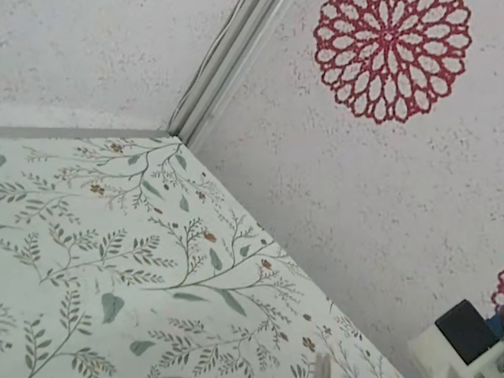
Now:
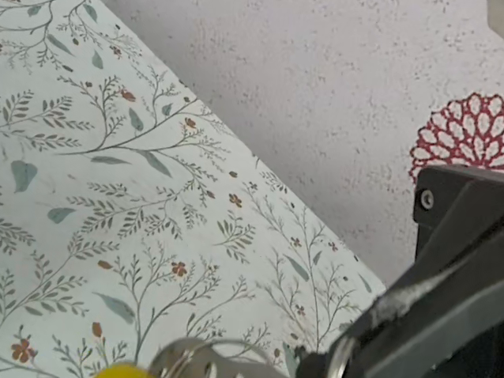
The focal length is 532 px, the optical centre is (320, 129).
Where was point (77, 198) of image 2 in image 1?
[158, 333]
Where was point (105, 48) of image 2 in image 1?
[191, 193]
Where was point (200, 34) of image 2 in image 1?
[278, 180]
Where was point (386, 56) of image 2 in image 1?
[458, 197]
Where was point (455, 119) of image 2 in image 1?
out of view
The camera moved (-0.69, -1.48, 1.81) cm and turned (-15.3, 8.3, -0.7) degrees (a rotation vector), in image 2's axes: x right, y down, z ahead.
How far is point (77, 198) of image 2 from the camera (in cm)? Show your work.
Same point in image 1: (158, 333)
Lens distortion: small, but non-square pixels can throw off triangulation
Depth by eye ~ 41.2 cm
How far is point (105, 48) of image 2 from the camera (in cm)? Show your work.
Same point in image 1: (191, 193)
Lens distortion: small, but non-square pixels can throw off triangulation
Depth by eye ~ 58.6 cm
